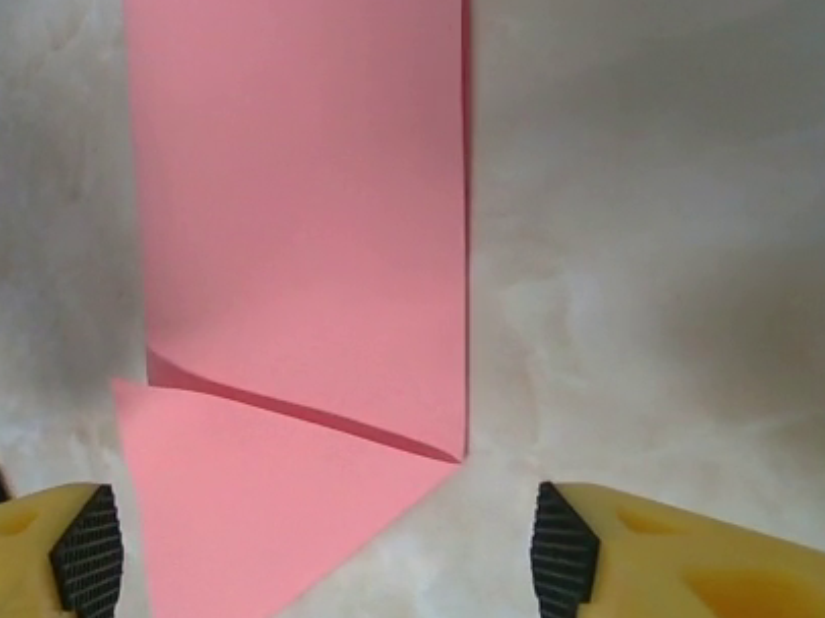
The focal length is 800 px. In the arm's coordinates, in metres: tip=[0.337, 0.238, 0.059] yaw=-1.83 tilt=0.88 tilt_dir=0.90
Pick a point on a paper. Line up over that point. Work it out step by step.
Paper: pixel (297, 90)
Spot straight below the gripper: (558, 414)
Gap right in the image ~ -0.060 m
Gap up in the image ~ 0.052 m
Image right, in the arm's axes = (cos(yaw), sin(yaw)) = (cos(-1.83), sin(-1.83)) = (-0.256, -0.967)
Image up, in the arm's axes = (-sin(yaw), cos(yaw)) = (0.967, -0.256)
Move = gap right * image right + gap up * image up = -0.060 * (-0.256, -0.967) + 0.052 * (0.967, -0.256) = (0.066, 0.045) m
Goal = tip + move = (0.337, 0.238) + (0.066, 0.045) = (0.403, 0.283) m
Distance to move = sqrt(0.066**2 + 0.045**2) = 0.080 m
Lined up before the move (within 0.02 m)? 0.080 >= 0.02, so no
